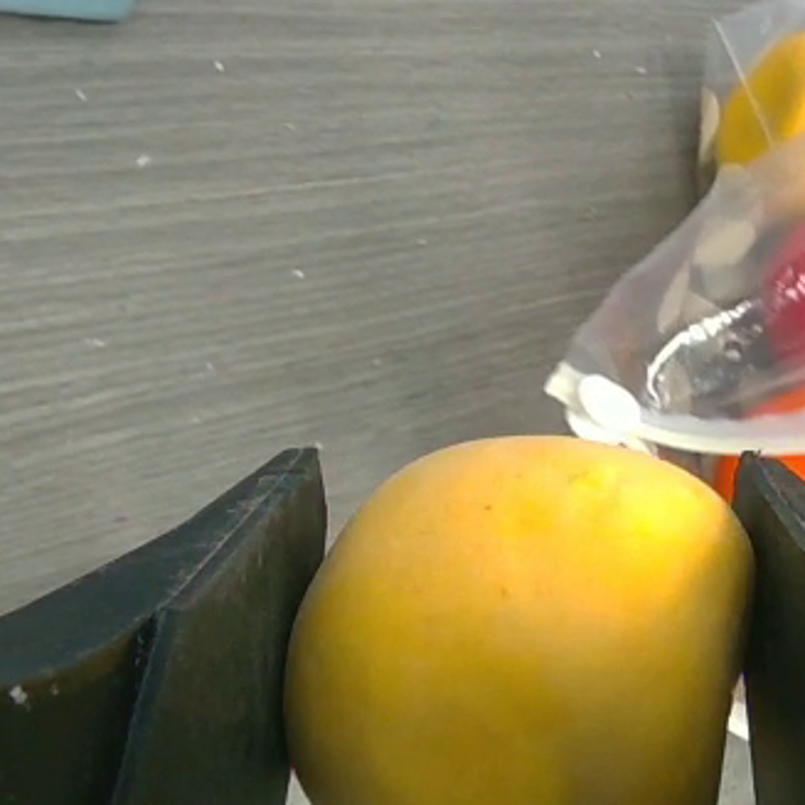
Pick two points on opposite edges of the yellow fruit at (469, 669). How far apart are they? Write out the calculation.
Real size ≈ 5.2 cm
Endpoints: (294, 639), (728, 715)
Size in the image = √((728 - 294)² + (715 - 639)²) = 441 px
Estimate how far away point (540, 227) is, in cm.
34.4
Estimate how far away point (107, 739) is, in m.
0.073
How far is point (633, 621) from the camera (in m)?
0.105
